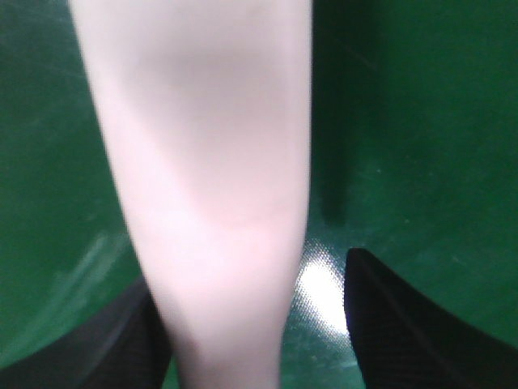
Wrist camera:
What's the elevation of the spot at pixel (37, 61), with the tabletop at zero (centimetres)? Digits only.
0.0
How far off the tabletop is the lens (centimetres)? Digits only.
13.2
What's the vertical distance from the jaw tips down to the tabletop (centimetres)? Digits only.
3.4
